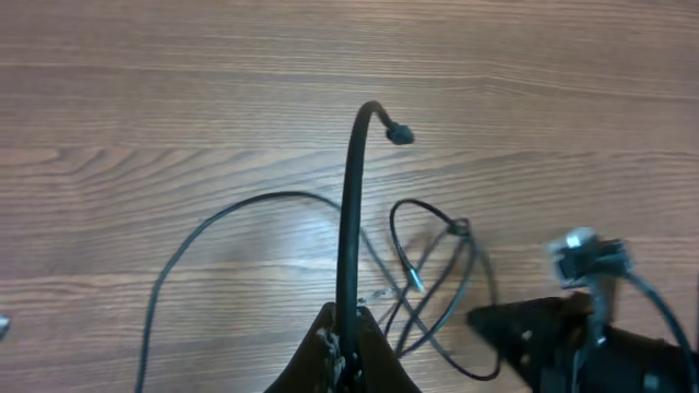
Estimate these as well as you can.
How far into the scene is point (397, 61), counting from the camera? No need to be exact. ~44cm.
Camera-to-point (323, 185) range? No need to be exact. ~39cm.
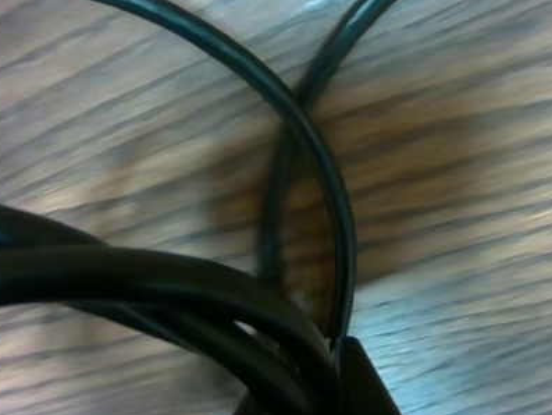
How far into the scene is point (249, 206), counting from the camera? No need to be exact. ~11cm.
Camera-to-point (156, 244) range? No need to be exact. ~12cm.
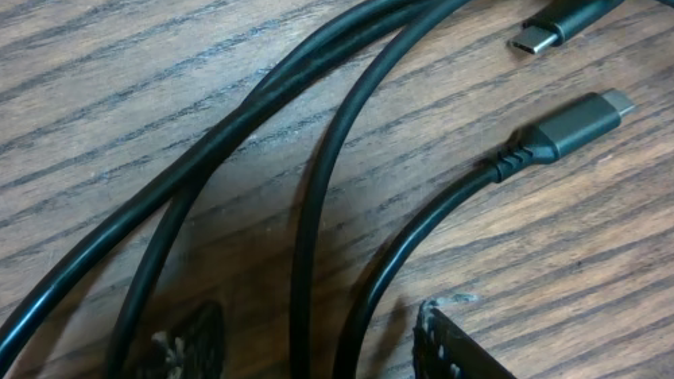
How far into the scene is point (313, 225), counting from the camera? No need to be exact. ~10cm.
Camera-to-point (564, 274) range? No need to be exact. ~11cm.
